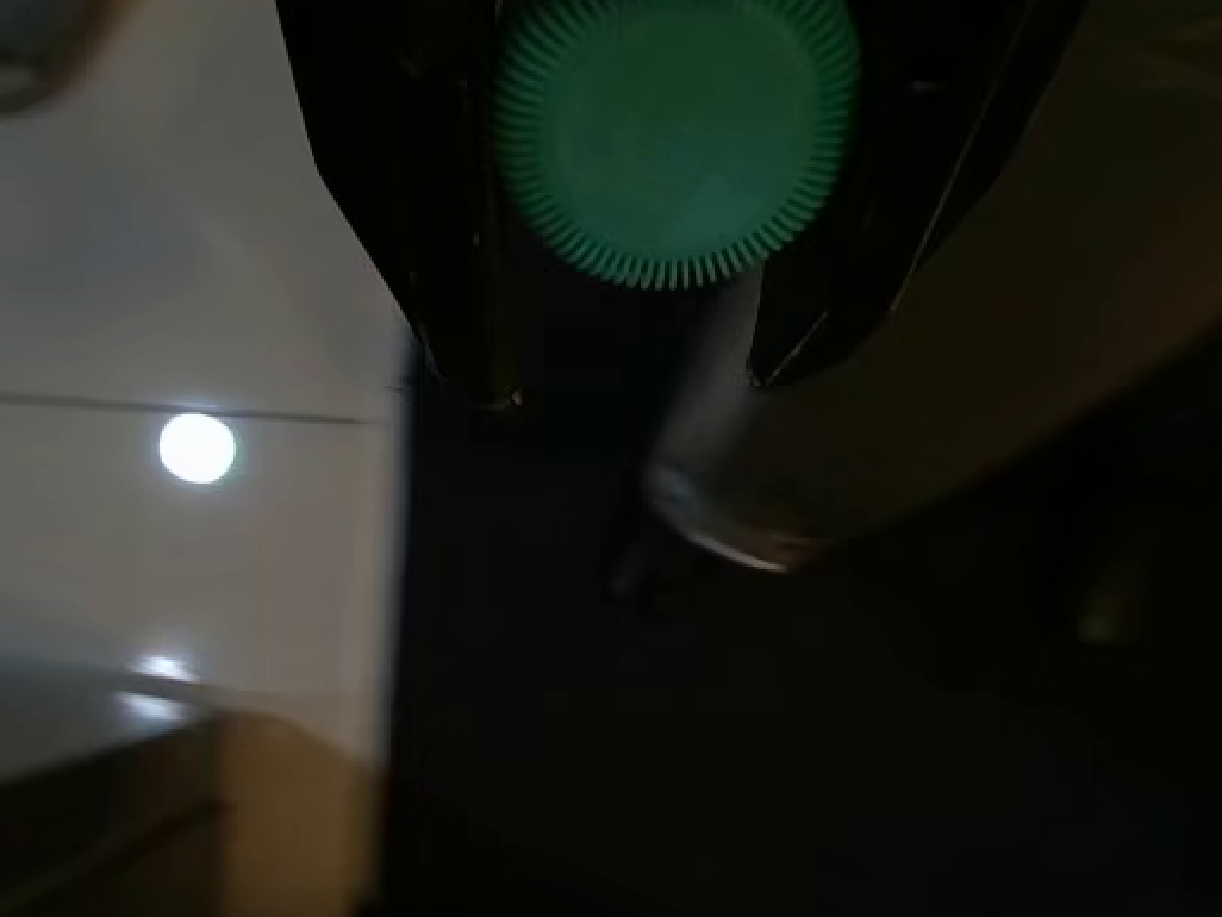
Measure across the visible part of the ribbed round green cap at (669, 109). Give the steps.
Real size ≈ 2.8 cm
Endpoints: (494, 109), (853, 109)
Size in the image = 853 - 494 = 359 px
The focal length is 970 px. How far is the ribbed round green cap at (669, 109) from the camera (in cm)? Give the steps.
Distance from the camera = focal length * real size / size in the image = 970 * 2.8 / 359 = 7.6 cm
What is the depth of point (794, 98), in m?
0.07
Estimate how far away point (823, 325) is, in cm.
9.0
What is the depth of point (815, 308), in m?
0.09
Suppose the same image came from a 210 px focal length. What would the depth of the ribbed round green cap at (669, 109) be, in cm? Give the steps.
Distance from the camera = focal length * real size / size in the image = 210 * 2.8 / 359 = 1.6 cm
